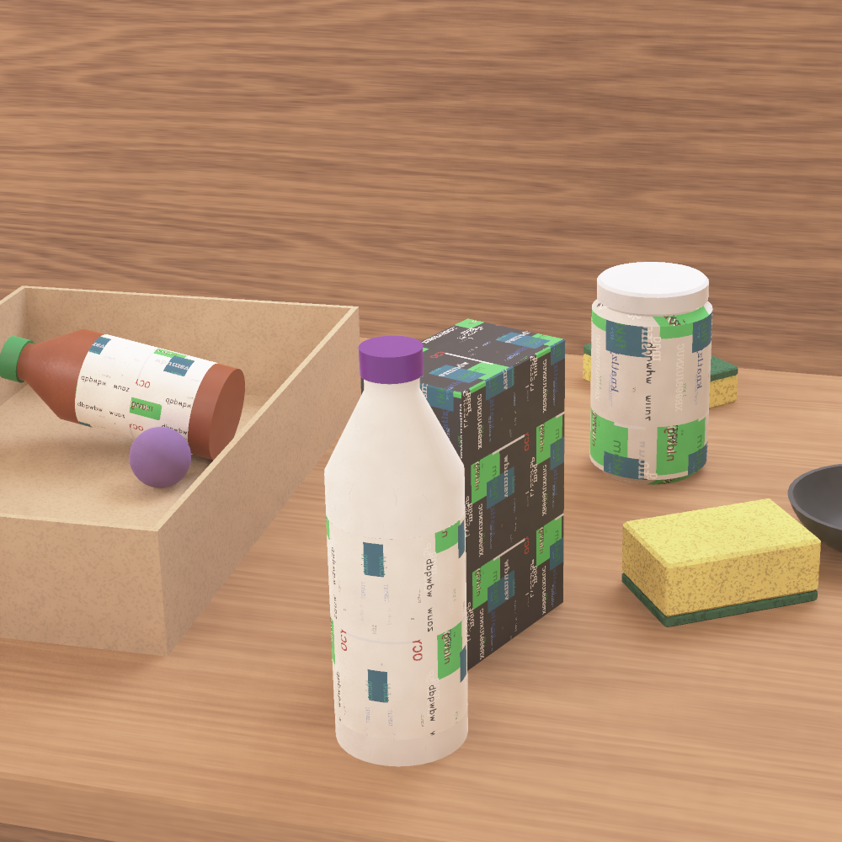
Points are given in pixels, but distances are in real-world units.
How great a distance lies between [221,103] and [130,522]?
0.565 metres

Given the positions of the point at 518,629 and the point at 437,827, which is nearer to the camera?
the point at 437,827

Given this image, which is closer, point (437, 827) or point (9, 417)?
point (437, 827)

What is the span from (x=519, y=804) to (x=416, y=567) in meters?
0.122

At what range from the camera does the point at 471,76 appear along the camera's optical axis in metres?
1.558

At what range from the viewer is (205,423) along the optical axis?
1.232 m

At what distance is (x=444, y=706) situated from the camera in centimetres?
91.5

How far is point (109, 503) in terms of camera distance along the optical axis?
1207 millimetres

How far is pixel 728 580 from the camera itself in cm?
104.5

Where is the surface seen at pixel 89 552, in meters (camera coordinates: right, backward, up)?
(-0.178, -1.014, -0.071)

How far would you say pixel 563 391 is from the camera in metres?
1.024

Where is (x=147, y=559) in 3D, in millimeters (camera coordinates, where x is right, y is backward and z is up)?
(-146, -1006, -74)

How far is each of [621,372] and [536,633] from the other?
223 millimetres

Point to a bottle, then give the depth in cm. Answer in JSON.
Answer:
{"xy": [130, 387], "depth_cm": 124.1}

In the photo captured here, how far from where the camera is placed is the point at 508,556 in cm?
101.2

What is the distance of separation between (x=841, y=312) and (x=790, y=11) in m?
0.248

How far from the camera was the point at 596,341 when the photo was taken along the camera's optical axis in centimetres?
120.8

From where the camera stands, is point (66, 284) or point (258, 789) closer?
point (258, 789)

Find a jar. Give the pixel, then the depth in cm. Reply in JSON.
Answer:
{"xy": [650, 372], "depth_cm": 118.9}
